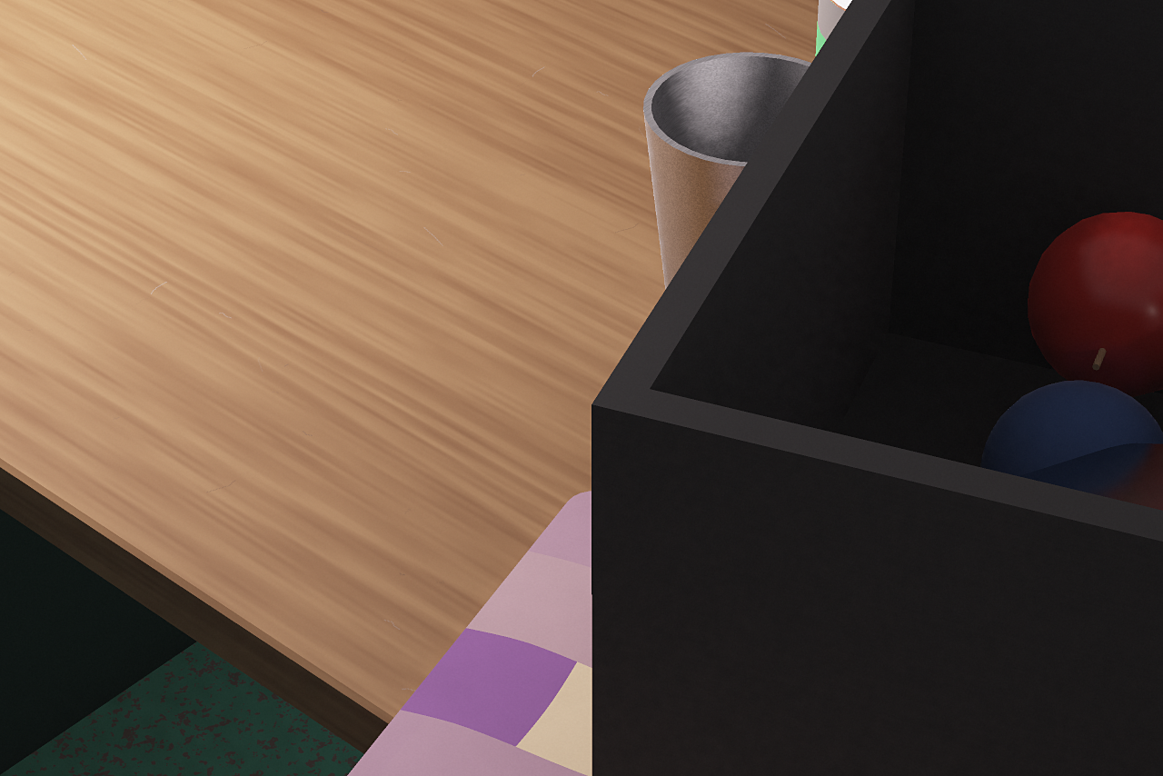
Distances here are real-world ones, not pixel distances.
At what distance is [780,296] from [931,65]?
150 millimetres

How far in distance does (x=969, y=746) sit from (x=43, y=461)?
40.0cm

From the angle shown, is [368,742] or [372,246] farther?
[372,246]

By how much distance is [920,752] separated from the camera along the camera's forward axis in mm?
798

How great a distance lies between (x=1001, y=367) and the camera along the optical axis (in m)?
1.060

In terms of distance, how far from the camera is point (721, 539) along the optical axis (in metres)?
0.779

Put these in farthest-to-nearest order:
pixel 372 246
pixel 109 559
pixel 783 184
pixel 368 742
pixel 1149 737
pixel 372 246 → pixel 109 559 → pixel 368 742 → pixel 783 184 → pixel 1149 737

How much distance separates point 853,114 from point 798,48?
0.335 m

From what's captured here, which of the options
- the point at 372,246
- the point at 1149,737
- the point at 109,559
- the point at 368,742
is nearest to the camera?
the point at 1149,737

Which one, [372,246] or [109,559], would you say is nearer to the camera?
[109,559]

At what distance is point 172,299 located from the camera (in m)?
1.108

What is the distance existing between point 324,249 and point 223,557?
0.197m

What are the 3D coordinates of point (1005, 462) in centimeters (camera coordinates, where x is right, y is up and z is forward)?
(14.5, -2.5, 93.7)

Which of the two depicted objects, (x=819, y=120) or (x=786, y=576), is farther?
(x=819, y=120)

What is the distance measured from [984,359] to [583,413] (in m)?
0.158

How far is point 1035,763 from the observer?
0.784 meters

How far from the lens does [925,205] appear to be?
40.84 inches

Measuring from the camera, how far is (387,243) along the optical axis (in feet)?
3.738

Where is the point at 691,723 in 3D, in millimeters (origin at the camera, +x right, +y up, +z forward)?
(33, -102, 827)

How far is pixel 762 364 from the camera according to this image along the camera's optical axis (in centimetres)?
89.4

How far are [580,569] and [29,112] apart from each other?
1.312 feet

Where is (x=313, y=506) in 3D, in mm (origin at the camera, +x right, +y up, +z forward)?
(-98, -44, 1003)

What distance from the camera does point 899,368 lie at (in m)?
1.060
